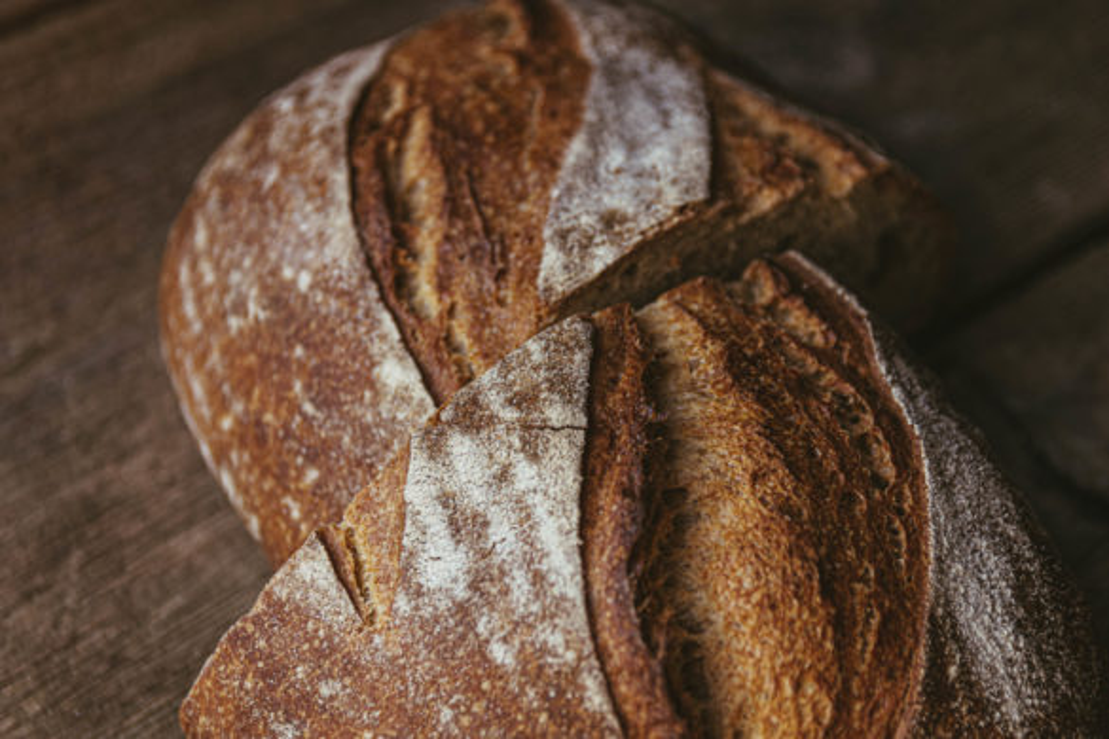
Tell me how far into the scene the bread loaf at column 675, row 550 sits, measured from the camera. A rough figure will do. Tell me briefly.
That's 319 millimeters.
